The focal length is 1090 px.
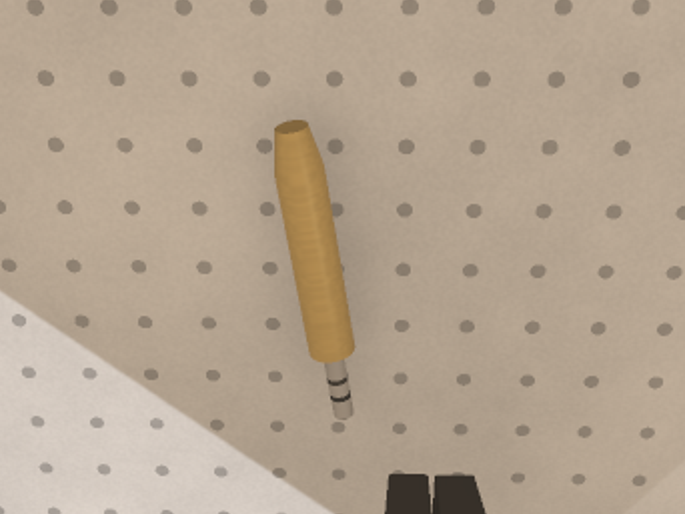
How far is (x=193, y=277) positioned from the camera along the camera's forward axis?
181mm

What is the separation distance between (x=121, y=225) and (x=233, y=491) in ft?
0.191

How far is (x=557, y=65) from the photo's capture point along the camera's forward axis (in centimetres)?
16.1

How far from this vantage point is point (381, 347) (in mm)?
186

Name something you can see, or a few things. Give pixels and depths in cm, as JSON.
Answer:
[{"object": "plug", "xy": [315, 257], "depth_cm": 16.9}]

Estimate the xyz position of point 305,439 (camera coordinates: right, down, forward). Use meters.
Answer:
(-0.007, 0.033, 0.197)

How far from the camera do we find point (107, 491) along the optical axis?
20.5cm

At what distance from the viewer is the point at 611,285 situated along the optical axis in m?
0.179

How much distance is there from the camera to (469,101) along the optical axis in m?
0.164

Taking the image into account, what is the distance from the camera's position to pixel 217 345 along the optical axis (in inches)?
7.38

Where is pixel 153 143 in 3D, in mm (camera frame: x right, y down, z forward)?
(-29, -18, 169)

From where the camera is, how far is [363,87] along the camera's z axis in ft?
0.536
